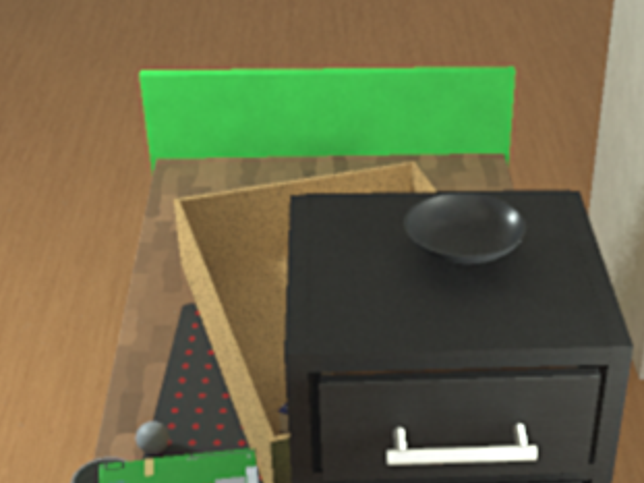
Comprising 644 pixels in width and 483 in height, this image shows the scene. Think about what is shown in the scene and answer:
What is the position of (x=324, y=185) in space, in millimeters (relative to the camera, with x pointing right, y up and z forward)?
(4, 90, 1977)

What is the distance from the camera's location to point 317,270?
1025 mm

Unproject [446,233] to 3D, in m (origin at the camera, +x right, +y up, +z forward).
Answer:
(0.110, 0.008, 1.063)

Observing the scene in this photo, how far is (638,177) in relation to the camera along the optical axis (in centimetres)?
268.7

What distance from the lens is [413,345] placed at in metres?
0.933

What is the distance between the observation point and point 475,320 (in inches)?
37.72

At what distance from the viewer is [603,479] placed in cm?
99.9

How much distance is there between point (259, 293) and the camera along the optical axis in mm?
1902

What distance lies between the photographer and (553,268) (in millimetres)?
1019

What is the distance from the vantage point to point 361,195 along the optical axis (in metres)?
1.130

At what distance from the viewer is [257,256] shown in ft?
6.540
